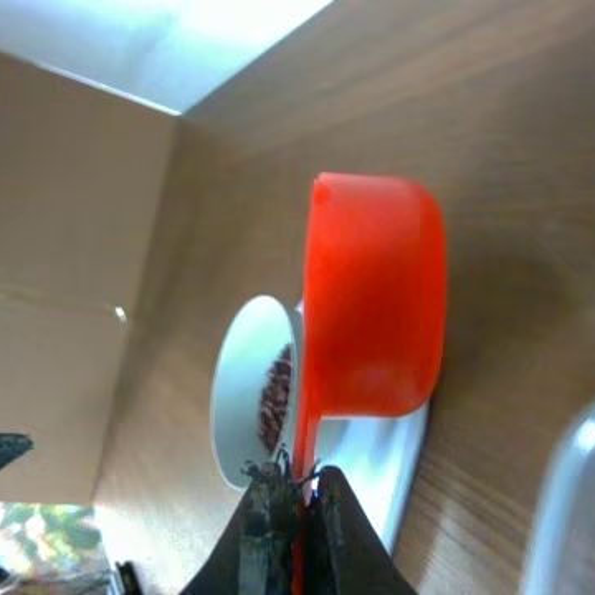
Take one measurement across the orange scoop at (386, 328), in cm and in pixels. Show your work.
Actual size ~ 2.7 cm
Edges: (305, 324), (443, 332)
Size in the image = sqrt((443 - 305)**2 + (332 - 324)**2) = 138 px
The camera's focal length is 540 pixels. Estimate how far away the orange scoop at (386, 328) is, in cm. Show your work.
Depth = focal length * actual size / size in the image = 540 * 2.7 / 138 = 10.6 cm
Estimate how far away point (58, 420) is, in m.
1.05
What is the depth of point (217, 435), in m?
0.37
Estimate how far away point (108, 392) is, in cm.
108.8
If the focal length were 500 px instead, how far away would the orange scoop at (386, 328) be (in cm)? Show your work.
Depth = focal length * actual size / size in the image = 500 * 2.7 / 138 = 9.8 cm
